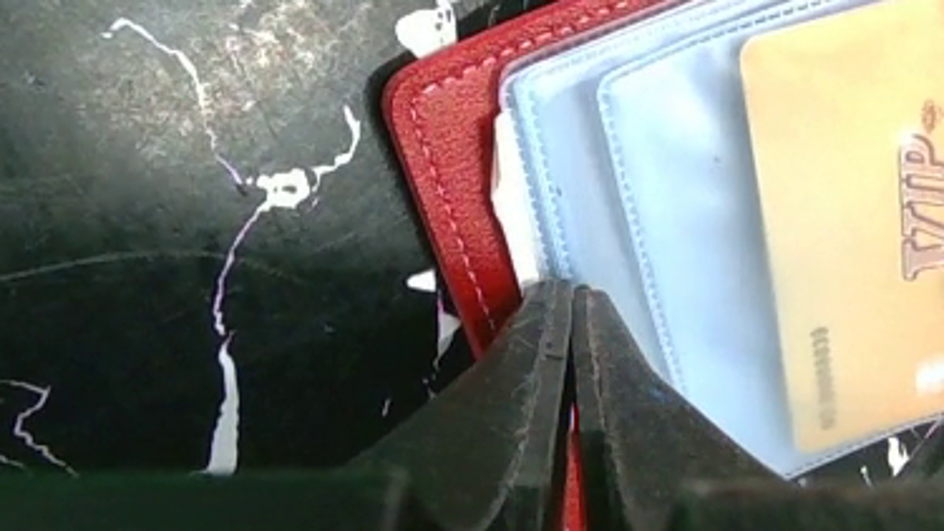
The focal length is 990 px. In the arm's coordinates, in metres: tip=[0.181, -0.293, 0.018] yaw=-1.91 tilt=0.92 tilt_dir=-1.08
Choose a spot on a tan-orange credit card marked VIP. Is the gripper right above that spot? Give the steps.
Tan-orange credit card marked VIP: pixel (915, 195)
Going straight down, the gripper lands at: (542, 299)
Error right in the image ≈ 0.045 m
Error up in the image ≈ 0.016 m
Image right, in the arm's axes = (cos(yaw), sin(yaw)) = (cos(-1.91), sin(-1.91)) = (-0.333, -0.943)
Image up, in the arm's axes = (-sin(yaw), cos(yaw)) = (0.943, -0.333)
Move = error right × image right + error up × image up = 0.045 × (-0.333, -0.943) + 0.016 × (0.943, -0.333) = (0.000, -0.048) m
Goal = tip + move = (0.181, -0.293) + (0.000, -0.048) = (0.181, -0.341) m
Distance to move = √(0.000² + (-0.048)²) = 0.048 m
Lined up (within 0.02 m)? 0.048 ≥ 0.02, so no
